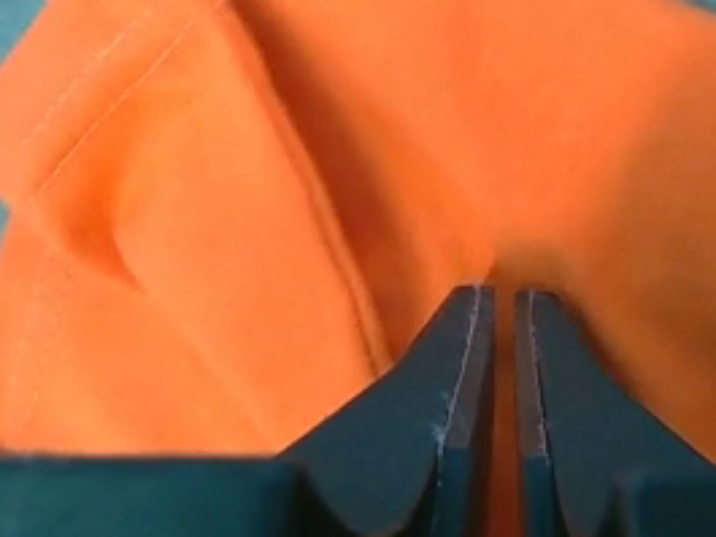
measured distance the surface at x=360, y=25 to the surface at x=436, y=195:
3cm
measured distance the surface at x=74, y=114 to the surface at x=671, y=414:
10cm
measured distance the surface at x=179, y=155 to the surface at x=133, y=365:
4cm
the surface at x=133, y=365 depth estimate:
19cm
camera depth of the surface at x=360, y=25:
16cm
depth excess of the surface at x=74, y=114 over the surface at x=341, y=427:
8cm
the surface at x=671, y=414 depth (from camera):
14cm
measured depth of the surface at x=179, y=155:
17cm
